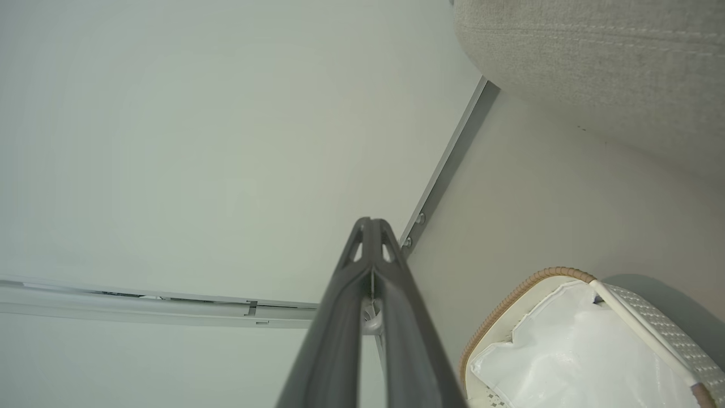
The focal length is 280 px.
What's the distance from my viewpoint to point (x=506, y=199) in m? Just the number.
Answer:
0.63
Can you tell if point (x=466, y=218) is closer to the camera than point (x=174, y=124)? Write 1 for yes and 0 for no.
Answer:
0
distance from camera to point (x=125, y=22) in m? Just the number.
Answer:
0.45
